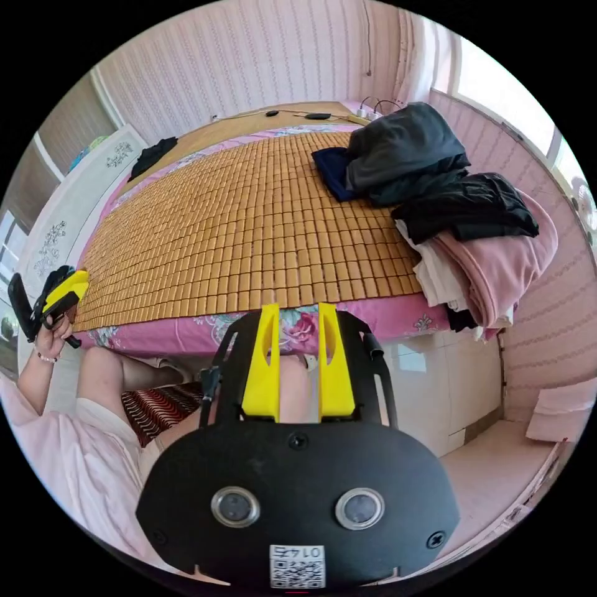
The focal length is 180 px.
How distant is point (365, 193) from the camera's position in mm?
361

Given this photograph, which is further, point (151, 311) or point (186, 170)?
point (186, 170)

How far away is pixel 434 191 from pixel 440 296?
299 mm

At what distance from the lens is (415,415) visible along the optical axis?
68.1cm

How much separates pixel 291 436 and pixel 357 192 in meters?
0.464

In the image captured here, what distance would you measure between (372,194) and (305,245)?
212 mm

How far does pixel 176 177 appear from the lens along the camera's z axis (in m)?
0.581

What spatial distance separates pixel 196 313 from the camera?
0.331 meters

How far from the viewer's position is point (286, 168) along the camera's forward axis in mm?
469

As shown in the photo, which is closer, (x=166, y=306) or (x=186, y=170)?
(x=166, y=306)

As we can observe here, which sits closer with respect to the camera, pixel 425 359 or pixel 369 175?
pixel 369 175

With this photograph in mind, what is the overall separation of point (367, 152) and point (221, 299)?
0.522 m

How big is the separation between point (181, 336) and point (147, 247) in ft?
1.185

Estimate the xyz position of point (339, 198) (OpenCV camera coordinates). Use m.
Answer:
(0.097, -0.255, 0.368)

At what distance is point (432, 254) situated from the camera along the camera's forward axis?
0.834 feet

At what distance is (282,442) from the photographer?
44mm

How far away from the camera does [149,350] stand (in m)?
0.360

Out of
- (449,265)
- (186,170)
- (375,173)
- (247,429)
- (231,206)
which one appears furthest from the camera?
(186,170)

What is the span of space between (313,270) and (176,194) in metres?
0.664

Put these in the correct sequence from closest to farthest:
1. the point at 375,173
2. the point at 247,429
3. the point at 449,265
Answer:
the point at 247,429, the point at 449,265, the point at 375,173

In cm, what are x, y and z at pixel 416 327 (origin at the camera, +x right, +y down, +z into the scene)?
(23.9, 4.6, 31.0)

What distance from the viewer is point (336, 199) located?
0.390 m

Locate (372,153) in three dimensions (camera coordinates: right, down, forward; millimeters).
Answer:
(187, -386, 324)
